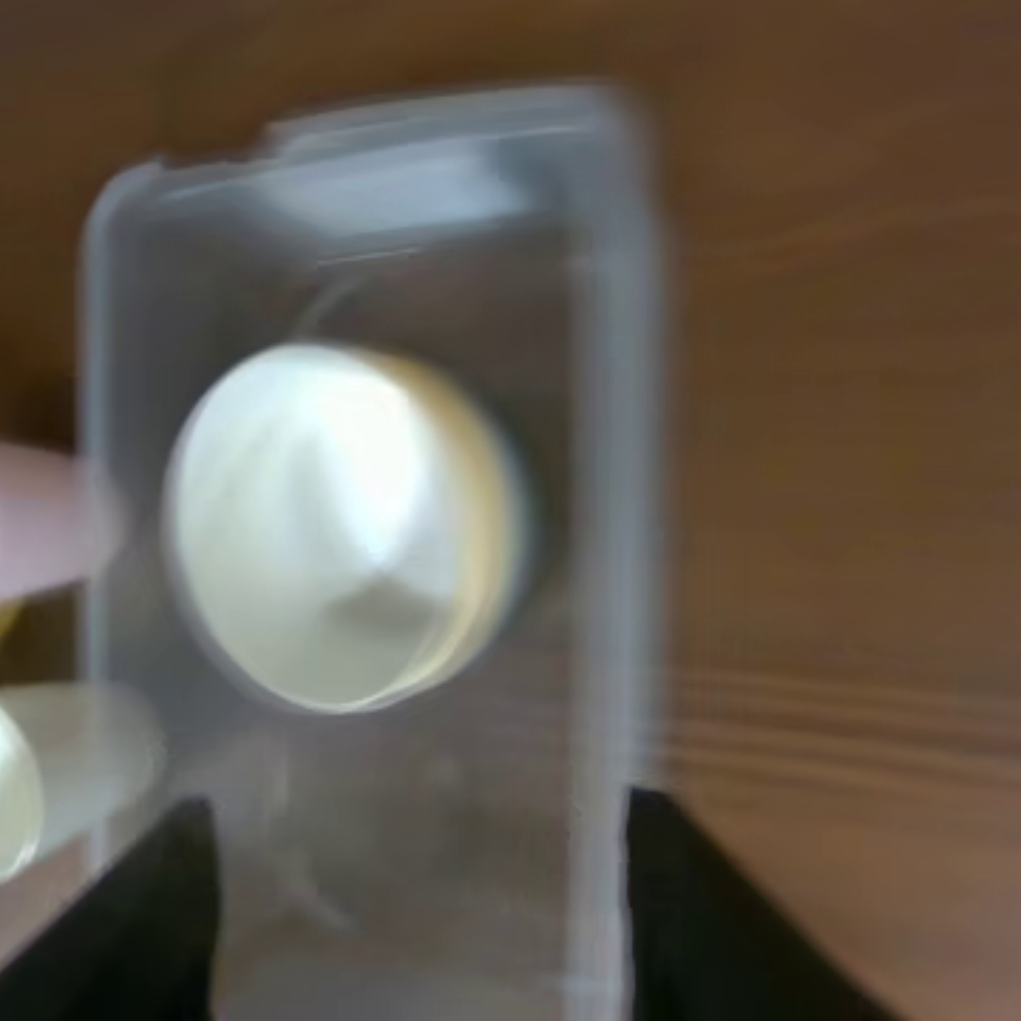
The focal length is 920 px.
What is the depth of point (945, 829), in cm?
28.5
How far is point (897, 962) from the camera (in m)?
0.292
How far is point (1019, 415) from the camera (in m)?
0.274
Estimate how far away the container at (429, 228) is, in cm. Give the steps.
Real size ~ 19.3 cm
Edges: (119, 556), (655, 552)
Apparent size = sqrt((655 - 119)**2 + (556 - 552)**2) = 536 px
Distance from the camera = focal length * real size / apparent size = 920 * 19.3 / 536 = 33.1 cm
